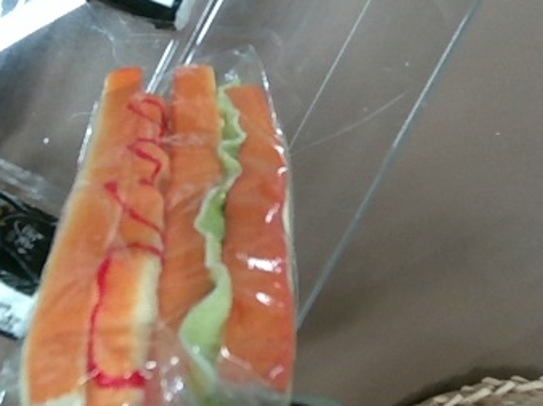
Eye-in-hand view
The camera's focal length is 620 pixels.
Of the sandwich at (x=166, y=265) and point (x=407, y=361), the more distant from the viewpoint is point (x=407, y=361).
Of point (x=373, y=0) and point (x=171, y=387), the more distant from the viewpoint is point (x=373, y=0).
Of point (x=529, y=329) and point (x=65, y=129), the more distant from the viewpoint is point (x=529, y=329).
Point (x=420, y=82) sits 349mm from the camera.
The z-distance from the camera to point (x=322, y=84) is 344mm.
